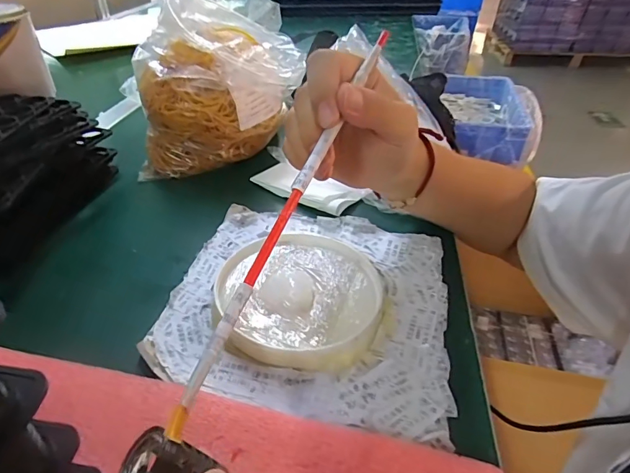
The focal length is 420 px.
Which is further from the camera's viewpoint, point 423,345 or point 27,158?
point 27,158

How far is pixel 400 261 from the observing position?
351 millimetres

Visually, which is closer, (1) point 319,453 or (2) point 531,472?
(1) point 319,453

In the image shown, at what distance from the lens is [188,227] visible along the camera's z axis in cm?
38.8

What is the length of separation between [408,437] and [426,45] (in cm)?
238.7

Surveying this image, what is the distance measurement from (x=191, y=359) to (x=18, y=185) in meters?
0.204

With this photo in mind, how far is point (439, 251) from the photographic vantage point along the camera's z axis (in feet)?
1.193

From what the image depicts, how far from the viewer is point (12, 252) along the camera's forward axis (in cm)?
31.3

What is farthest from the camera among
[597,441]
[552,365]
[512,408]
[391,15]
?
[391,15]

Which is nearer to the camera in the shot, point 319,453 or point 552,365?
point 319,453

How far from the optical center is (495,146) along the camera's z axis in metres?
1.326

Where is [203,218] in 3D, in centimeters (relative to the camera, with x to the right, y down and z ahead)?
(-11.0, -1.8, 39.9)

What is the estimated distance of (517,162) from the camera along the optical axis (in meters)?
1.372

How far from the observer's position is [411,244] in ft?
1.209

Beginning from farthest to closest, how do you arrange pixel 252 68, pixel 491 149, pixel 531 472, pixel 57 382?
pixel 491 149 → pixel 531 472 → pixel 252 68 → pixel 57 382

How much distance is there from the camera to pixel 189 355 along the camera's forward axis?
0.267 meters

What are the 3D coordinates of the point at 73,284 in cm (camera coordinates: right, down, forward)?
(-19.5, 3.9, 31.8)

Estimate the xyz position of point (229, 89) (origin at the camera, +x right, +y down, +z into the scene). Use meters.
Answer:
(-0.087, -0.149, 0.415)

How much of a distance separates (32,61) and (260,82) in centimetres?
30.0

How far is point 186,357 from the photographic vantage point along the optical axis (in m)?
0.266

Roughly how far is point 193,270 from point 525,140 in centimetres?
124.9

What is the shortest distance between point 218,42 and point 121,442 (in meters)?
0.366

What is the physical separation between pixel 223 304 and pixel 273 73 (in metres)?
0.258
